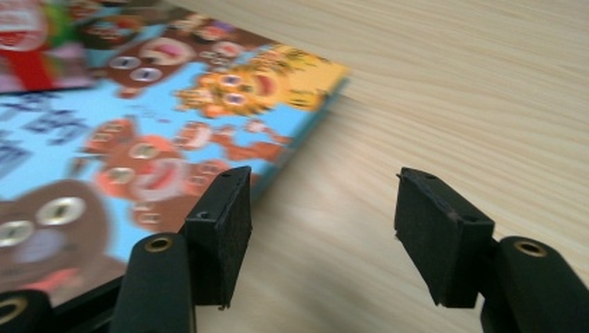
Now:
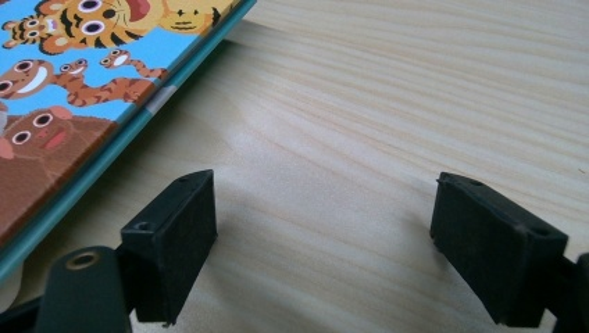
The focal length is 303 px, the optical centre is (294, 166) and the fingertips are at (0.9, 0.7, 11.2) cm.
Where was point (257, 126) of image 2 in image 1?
[343, 182]
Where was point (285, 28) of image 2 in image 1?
[364, 100]
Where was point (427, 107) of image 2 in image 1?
[481, 179]
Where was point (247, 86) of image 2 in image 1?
[335, 148]
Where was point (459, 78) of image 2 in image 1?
[509, 157]
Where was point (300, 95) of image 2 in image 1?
[377, 159]
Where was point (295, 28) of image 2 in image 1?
[372, 101]
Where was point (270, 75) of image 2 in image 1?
[352, 140]
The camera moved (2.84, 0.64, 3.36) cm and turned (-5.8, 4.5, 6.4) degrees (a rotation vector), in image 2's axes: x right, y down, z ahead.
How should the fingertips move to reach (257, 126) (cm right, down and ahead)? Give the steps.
In image 1: (343, 182)
Lens distortion: small
Without the rotation = (343, 182) rotated by (5.8, -4.5, -6.4) degrees = (319, 147)
Disparity in x = 319 - 257 = 62 px
Pixels from centre = 319 - 294 = 25 px
Depth = (focal length · move right - pixels from centre · move ahead) / disparity = (303 · 2.84 - 25 · 3.36) / 62 = (860.52 - 84) / 62 = 776.52 / 62 = 12.5 cm
Right of the camera = (x - centre x) · depth / focal length = (257 - 294) · 12.5 / 303 = -1.5 cm
Down from the camera = (y - centre y) · depth / focal length = (126 - 166) · 12.5 / 303 = -1.7 cm
Offset = (right, down, depth) - fingertips = (-1.5, -1.7, 12.5) - (0.9, 0.7, 11.2) = (-2.4, -2.4, 1.3) cm
Between the fingers? no
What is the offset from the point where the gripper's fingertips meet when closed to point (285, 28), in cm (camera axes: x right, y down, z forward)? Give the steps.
In image 1: (364, 100)
Lens distortion: small
Without the rotation = (364, 100) rotated by (5.8, -4.5, -6.4) degrees = (331, 62)
Disparity in x = 331 - 285 = 46 px
Pixels from centre = 331 - 294 = 37 px
Depth = (focal length · move right - pixels from centre · move ahead) / disparity = (303 · 2.84 - 37 · 3.36) / 46 = (860.52 - 124.32) / 46 = 736.2 / 46 = 16.0 cm
Right of the camera = (x - centre x) · depth / focal length = (285 - 294) · 16.0 / 303 = -0.5 cm
Down from the camera = (y - centre y) · depth / focal length = (28 - 166) · 16.0 / 303 = -7.3 cm
Offset = (right, down, depth) - fingertips = (-0.5, -7.3, 16.0) - (0.9, 0.7, 11.2) = (-1.4, -8.0, 4.8) cm
Between the fingers? no
